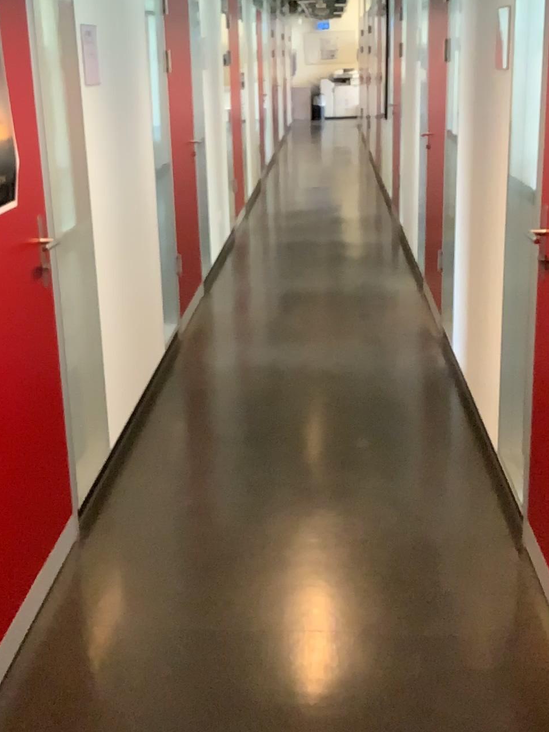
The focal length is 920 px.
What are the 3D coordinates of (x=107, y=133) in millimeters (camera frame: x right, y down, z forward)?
(-692, -962, 3713)

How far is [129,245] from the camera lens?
4.08 m

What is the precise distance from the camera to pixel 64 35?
3.14 m

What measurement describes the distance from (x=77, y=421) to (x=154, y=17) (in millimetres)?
2400

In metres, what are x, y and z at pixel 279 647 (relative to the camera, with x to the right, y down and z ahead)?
(0.01, 0.76, 2.57)

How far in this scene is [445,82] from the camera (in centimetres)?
450

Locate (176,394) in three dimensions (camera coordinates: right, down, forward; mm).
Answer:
(-473, 138, 4418)

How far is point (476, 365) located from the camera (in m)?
4.02

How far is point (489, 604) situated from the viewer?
275 centimetres

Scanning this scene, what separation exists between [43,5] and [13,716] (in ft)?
7.19

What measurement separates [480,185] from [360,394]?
1131 mm

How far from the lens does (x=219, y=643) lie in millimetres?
2595

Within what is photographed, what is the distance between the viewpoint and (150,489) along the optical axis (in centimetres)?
350

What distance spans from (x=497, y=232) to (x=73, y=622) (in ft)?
6.70

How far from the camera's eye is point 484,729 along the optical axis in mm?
2284

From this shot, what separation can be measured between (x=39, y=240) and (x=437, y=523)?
1634mm

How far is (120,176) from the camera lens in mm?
3921
